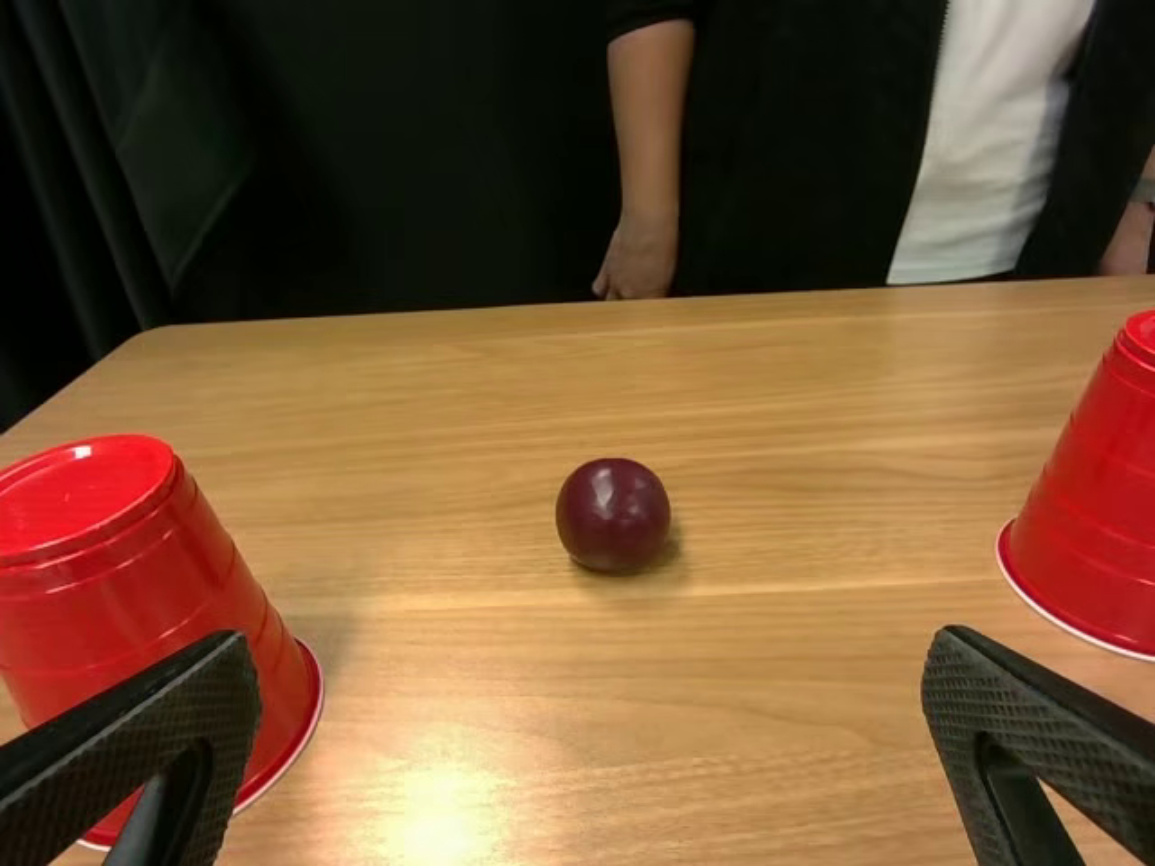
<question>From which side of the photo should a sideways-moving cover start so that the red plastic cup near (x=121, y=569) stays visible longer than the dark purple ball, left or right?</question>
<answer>right</answer>
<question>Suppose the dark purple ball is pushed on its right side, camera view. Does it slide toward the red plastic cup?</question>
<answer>yes</answer>
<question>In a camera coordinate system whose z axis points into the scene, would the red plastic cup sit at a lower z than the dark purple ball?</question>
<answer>yes</answer>
